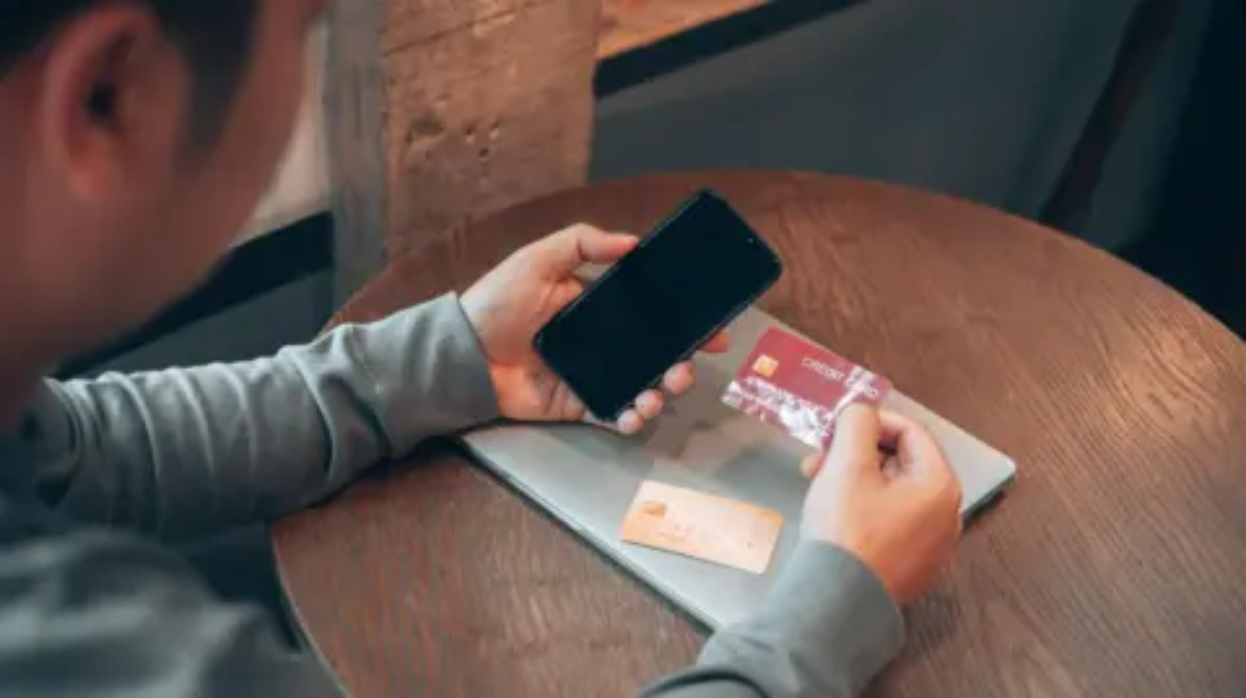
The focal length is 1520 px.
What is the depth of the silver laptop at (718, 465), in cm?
89.6
